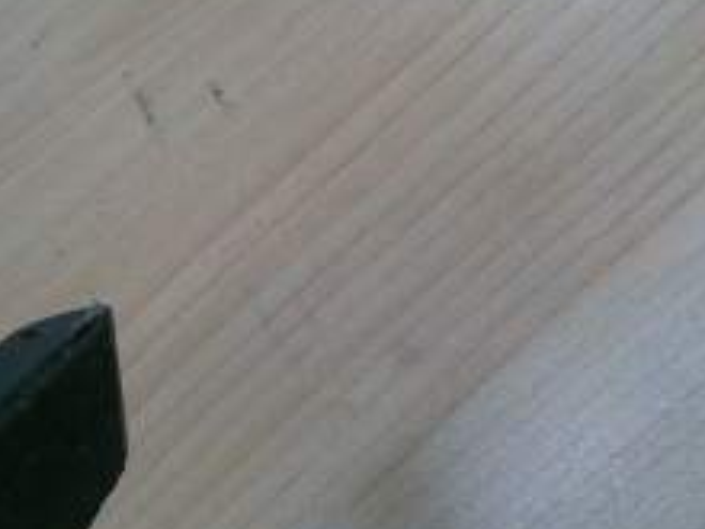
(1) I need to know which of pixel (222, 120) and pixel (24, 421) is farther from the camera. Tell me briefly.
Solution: Comparing pixel (222, 120) with pixel (24, 421), the object at greater depth is pixel (222, 120).
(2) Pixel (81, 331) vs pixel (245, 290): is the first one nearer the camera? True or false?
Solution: true
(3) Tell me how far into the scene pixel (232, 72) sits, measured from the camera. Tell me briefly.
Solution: The estimated depth of pixel (232, 72) from the camera is 20.1 cm.
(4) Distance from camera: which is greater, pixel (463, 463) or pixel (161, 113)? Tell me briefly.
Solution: Of pixel (463, 463) and pixel (161, 113), the more distant from the viewpoint is pixel (161, 113).
